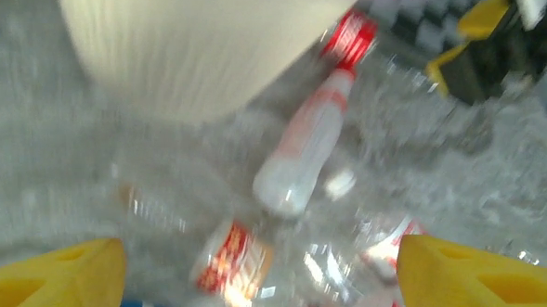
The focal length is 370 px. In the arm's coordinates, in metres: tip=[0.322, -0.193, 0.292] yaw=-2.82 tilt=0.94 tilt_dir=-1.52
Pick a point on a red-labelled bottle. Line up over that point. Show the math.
Red-labelled bottle: pixel (231, 263)
Where the gripper would land: (155, 283)
Gap right in the image ≈ 0.052 m
Gap up in the image ≈ 0.014 m
Image right, in the arm's axes = (cos(yaw), sin(yaw)) = (cos(-2.82), sin(-2.82)) = (-0.949, -0.316)
Image up, in the arm's axes = (-sin(yaw), cos(yaw)) = (0.316, -0.949)
Move = gap right × image right + gap up × image up = 0.052 × (-0.949, -0.316) + 0.014 × (0.316, -0.949) = (-0.045, -0.030) m
Goal = tip + move = (0.322, -0.193) + (-0.045, -0.030) = (0.277, -0.223) m
Length of the move = √((-0.045)² + (-0.030)²) = 0.054 m
Lined up to begin with (within 0.02 m)? 0.054 ≥ 0.02, so no
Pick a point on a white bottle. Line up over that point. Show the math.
White bottle: pixel (301, 152)
Where the gripper would land: (155, 283)
Gap right in the image ≈ 0.117 m
Gap up in the image ≈ 0.116 m
Image right, in the arm's axes = (cos(yaw), sin(yaw)) = (cos(-2.82), sin(-2.82)) = (-0.949, -0.316)
Image up, in the arm's axes = (-sin(yaw), cos(yaw)) = (0.316, -0.949)
Move = gap right × image right + gap up × image up = 0.117 × (-0.949, -0.316) + 0.116 × (0.316, -0.949) = (-0.074, -0.147) m
Goal = tip + move = (0.322, -0.193) + (-0.074, -0.147) = (0.248, -0.340) m
Length of the move = √((-0.074)² + (-0.147)²) = 0.165 m
Lined up to begin with (within 0.02 m)? 0.165 ≥ 0.02, so no
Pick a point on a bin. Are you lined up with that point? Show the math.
Bin: pixel (185, 8)
Where the gripper would land: (155, 283)
Gap right in the image ≈ -0.020 m (measured in the arm's xy plane; from this camera angle, the point appears right of the landing spot)
Gap up in the image ≈ 0.127 m
Image right, in the arm's axes = (cos(yaw), sin(yaw)) = (cos(-2.82), sin(-2.82)) = (-0.949, -0.316)
Image up, in the arm's axes = (-sin(yaw), cos(yaw)) = (0.316, -0.949)
Move = gap right × image right + gap up × image up = -0.020 × (-0.949, -0.316) + 0.127 × (0.316, -0.949) = (0.059, -0.114) m
Goal = tip + move = (0.322, -0.193) + (0.059, -0.114) = (0.381, -0.307) m
Length of the move = √(0.059² + (-0.114)²) = 0.128 m
Lined up (within 0.02 m)? 0.128 ≥ 0.02, so no
